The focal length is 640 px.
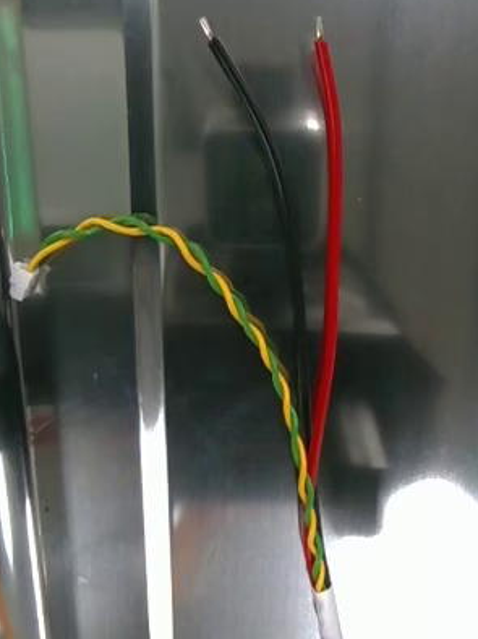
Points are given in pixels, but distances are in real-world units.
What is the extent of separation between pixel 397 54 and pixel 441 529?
8.7 cm

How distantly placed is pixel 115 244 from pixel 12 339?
0.087ft

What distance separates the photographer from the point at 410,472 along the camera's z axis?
12.1cm

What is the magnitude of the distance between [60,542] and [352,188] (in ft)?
0.292

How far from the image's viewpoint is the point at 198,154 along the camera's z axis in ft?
0.358

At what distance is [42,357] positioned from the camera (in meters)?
0.118

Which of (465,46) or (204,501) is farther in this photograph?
(204,501)

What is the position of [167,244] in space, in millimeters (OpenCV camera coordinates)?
(-12, -13, 113)

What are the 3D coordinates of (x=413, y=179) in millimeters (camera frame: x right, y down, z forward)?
(29, -23, 109)

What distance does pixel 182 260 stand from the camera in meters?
0.113

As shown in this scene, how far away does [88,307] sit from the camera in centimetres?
11.6

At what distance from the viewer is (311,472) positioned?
0.394ft

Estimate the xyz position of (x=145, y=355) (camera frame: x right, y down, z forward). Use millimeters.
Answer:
(-17, 7, 118)

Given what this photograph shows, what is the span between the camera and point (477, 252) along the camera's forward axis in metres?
0.111

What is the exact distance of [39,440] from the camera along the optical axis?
122 millimetres

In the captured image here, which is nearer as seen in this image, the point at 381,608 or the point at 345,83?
the point at 345,83

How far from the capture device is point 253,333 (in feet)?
0.379

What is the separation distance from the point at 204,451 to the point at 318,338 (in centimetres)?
3.1

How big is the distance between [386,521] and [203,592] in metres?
0.041
